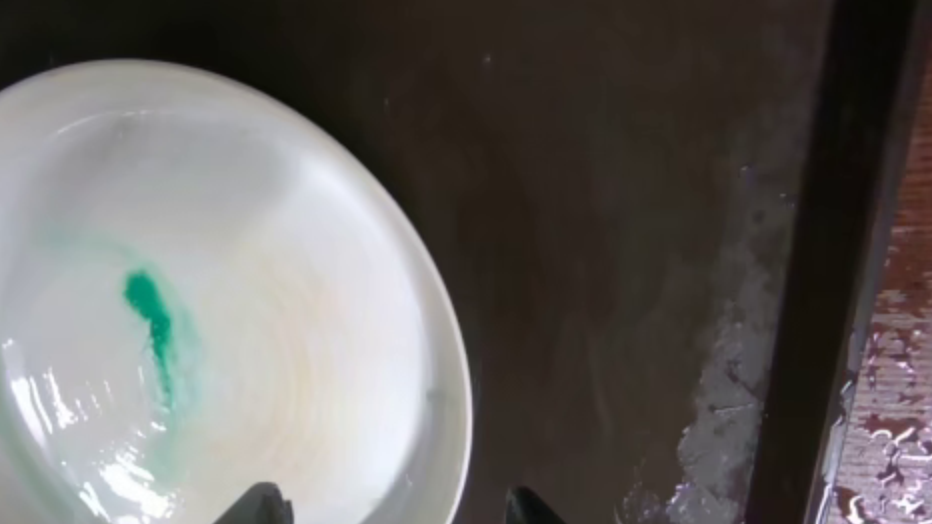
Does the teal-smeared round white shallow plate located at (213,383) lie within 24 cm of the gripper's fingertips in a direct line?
yes
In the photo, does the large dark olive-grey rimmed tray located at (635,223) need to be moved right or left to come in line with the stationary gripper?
left
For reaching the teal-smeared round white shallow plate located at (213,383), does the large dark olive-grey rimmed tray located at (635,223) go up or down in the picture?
down
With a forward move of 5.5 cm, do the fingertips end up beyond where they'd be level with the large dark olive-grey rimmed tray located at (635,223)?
no
